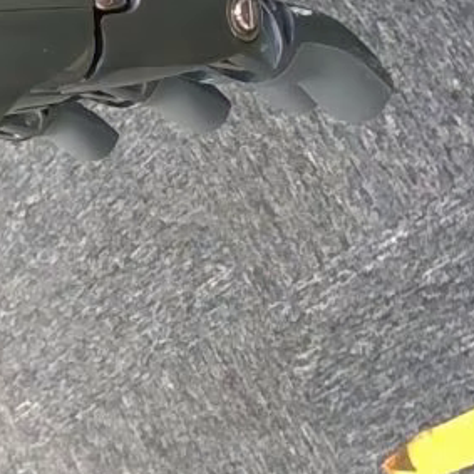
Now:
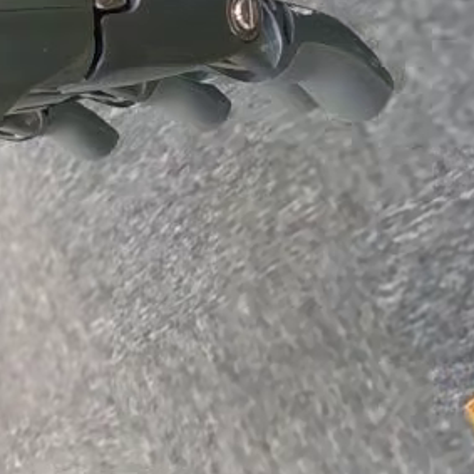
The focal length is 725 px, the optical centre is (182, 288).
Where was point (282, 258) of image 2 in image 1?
[202, 334]
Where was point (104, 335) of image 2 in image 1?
[30, 418]
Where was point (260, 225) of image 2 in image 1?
[179, 303]
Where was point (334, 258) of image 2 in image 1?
[251, 331]
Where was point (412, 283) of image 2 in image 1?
[326, 352]
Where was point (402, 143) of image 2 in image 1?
[307, 221]
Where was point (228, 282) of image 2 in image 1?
[151, 359]
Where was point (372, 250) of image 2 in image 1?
[286, 322]
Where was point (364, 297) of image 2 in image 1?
[281, 367]
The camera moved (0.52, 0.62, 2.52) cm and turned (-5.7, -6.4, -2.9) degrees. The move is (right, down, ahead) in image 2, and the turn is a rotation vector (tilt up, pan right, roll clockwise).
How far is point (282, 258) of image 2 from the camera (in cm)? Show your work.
Same point in image 1: (202, 334)
Lens distortion: small
With the camera's turn undone = (202, 334) rotated by (5.7, 6.4, 2.9) degrees = (283, 265)
Disparity in y = 265 - 258 = 7 px, too small to triangulate
Depth by eye: about 78.2 cm
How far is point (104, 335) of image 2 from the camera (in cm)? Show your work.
Same point in image 1: (30, 418)
Lens distortion: small
With the camera's turn undone = (30, 418) rotated by (5.7, 6.4, 2.9) degrees = (110, 337)
Disparity in x = 110 - 104 = 6 px, too small to triangulate
Depth by eye: about 103.0 cm
